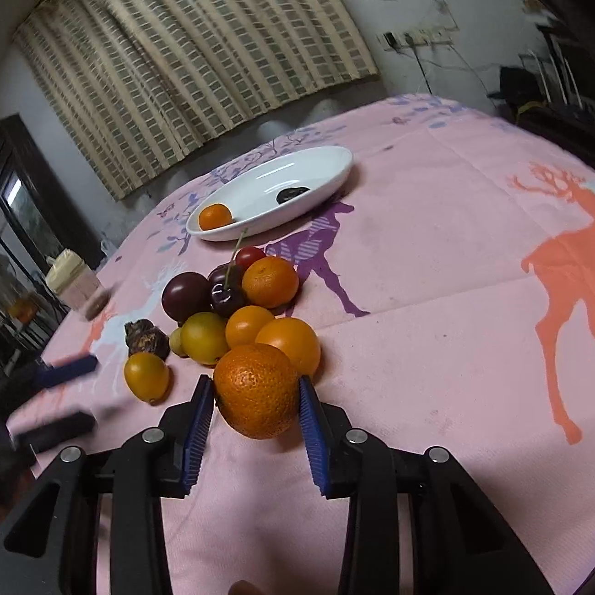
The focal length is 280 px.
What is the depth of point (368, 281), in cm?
18.8
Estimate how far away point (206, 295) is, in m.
0.213
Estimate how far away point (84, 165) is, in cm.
126.1
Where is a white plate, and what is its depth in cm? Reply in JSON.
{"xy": [321, 170], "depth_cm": 37.2}
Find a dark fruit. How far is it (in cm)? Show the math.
Position in the image: (186, 294)
Edge pixels: (162, 306), (210, 285)
Apparent span = √((210 − 162)² + (306 − 285)²) = 52 px
Real span ≈ 4.2 cm
Distance from the camera = focal length × real span ÷ apparent span = 280 × 4.2 ÷ 52 = 22.6 cm
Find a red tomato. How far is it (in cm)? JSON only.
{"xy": [247, 255], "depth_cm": 25.7}
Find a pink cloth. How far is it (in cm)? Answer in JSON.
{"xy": [425, 302], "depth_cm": 14.6}
